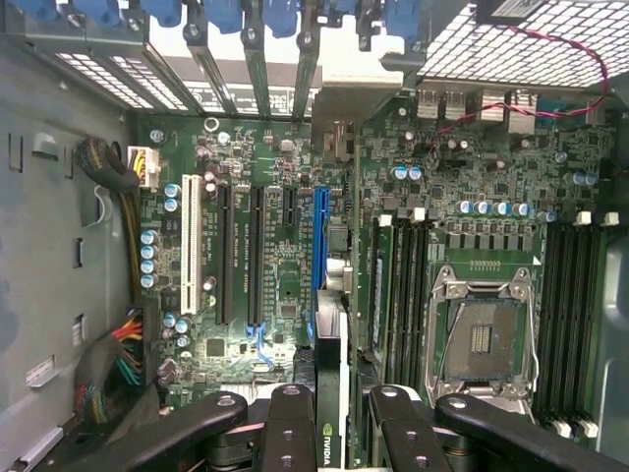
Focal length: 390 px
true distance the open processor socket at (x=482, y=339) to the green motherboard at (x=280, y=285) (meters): 0.145
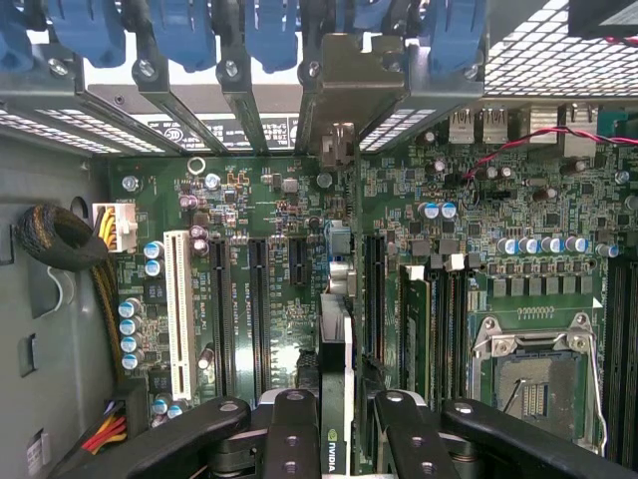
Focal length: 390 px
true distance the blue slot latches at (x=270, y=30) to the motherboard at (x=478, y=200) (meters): 0.165
